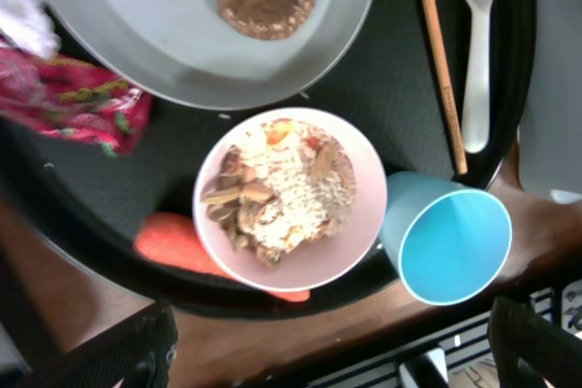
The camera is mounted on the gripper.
> After a horizontal flip of the picture, which one should I tell a viewer is the rightmost, the carrot or the blue cup?
A: the carrot
B: the blue cup
A
> If the blue cup is towed to the right on screen, is it being pulled toward the carrot?
A: yes
B: no
B
